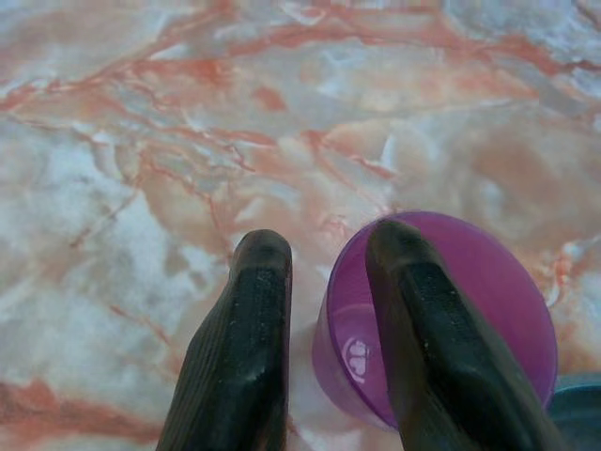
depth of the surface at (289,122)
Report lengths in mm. 268mm or so.
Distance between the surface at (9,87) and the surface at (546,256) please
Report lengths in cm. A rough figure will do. About 37cm, straight-line.
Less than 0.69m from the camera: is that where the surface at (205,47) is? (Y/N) Y
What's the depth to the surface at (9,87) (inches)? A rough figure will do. Depth: 10in.
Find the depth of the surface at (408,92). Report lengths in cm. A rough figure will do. 31cm or so.
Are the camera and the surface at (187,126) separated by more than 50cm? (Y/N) N
